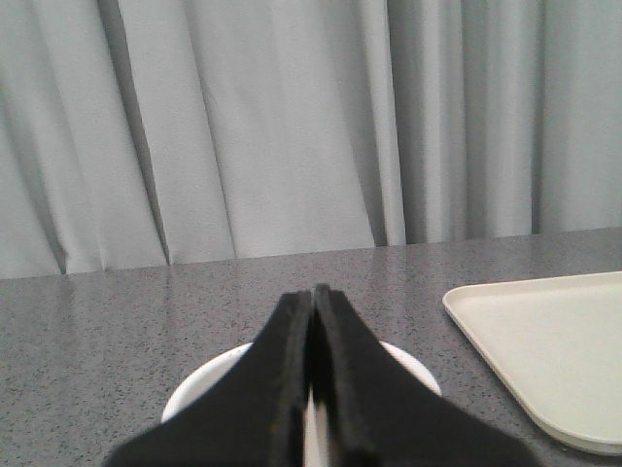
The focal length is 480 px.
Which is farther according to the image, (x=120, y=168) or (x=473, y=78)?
(x=473, y=78)

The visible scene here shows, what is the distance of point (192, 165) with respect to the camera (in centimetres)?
60.3

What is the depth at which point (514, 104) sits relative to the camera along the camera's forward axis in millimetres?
616

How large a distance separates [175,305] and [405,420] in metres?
0.465

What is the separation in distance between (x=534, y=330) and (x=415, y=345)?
0.306 ft

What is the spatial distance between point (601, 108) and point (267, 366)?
69.2 centimetres

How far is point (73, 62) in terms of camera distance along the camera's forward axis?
57.4cm

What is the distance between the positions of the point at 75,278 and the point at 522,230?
592mm

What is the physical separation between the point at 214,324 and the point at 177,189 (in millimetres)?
227

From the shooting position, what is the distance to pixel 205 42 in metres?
0.606

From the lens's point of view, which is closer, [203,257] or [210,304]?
[210,304]

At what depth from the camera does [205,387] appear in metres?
0.238

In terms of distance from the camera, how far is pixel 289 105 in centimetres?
60.9

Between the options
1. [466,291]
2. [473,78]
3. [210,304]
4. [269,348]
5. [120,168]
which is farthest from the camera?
[473,78]

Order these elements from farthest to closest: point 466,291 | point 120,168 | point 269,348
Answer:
point 120,168
point 466,291
point 269,348

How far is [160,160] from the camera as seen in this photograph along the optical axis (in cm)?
59.5

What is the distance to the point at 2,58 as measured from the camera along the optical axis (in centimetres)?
59.6

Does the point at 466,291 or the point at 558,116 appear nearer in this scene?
the point at 466,291

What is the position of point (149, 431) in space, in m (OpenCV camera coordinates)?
(-0.020, 0.027, 0.059)

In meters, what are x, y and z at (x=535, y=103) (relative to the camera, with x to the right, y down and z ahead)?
(0.299, -0.145, 0.642)

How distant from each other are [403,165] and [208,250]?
289 millimetres

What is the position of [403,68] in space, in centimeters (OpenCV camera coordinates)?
(12.1, -18.9, 63.1)

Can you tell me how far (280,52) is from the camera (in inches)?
23.44
